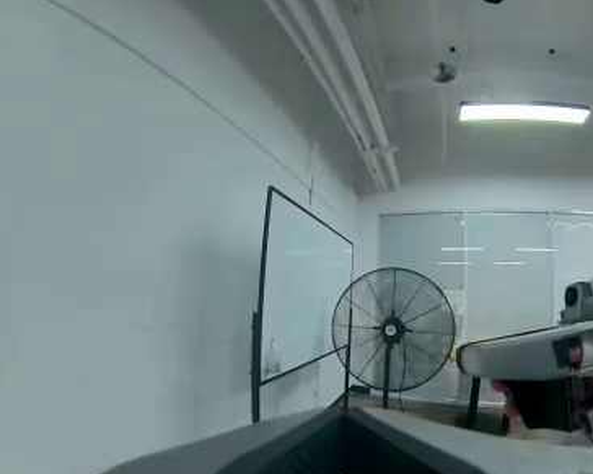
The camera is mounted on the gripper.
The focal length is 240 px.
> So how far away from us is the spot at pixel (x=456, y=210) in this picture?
261.8 cm.
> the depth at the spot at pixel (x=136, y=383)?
76.6 cm.
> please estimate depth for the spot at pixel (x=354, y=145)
331.1 cm.
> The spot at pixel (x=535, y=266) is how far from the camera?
203.2 cm.
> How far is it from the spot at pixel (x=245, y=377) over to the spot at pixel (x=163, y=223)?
90.8 cm.
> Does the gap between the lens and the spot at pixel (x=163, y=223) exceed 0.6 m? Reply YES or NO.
YES.
